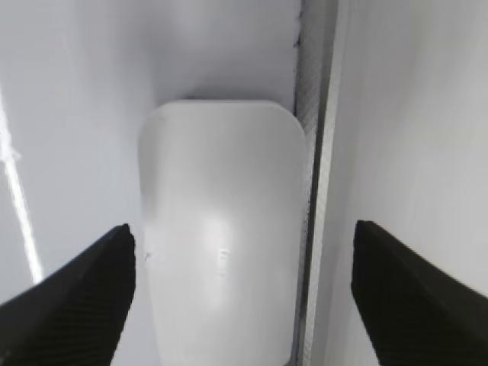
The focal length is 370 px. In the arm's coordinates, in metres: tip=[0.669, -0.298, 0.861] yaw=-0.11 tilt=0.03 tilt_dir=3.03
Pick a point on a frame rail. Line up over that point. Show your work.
Frame rail: at (316, 191)
Where the gripper would land: (243, 175)
Offset right in the picture ≈ 0.034 m
Offset up in the picture ≈ -0.007 m
Picture right, in the arm's axes = (cos(yaw), sin(yaw)) = (cos(-0.11), sin(-0.11)) = (0.994, -0.110)
Picture up, in the arm's axes = (-sin(yaw), cos(yaw)) = (0.110, 0.994)
Move = offset right × picture right + offset up × picture up = 0.034 × (0.994, -0.110) + (-0.007) × (0.110, 0.994) = (0.033, -0.011) m
Target = tip + move = (0.669, -0.298) + (0.033, -0.011) = (0.702, -0.309) m
Length of the move = √(0.033² + (-0.011)²) = 0.035 m
Lined up before moving (within 0.02 m)? 0.035 ≥ 0.02, so no
